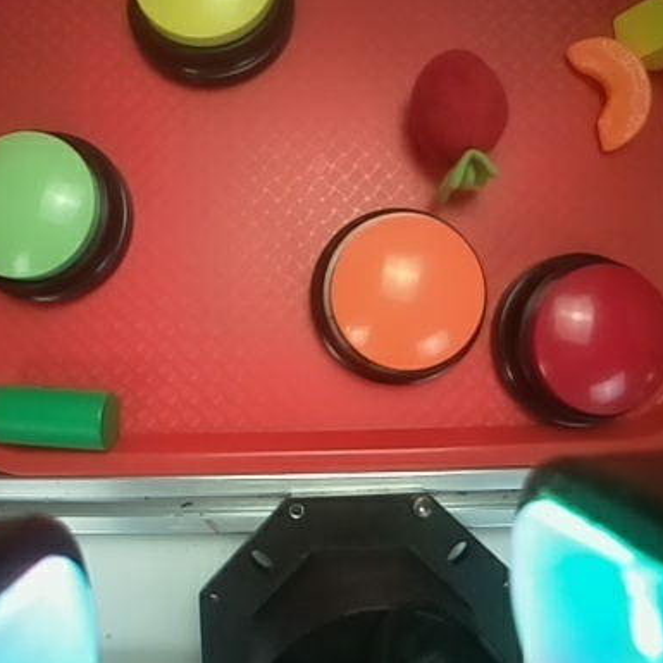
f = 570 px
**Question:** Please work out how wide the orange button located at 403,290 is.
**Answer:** Roughly 7.4 cm.

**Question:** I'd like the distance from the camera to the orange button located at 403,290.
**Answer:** Roughly 26.0 cm from the viewpoint.

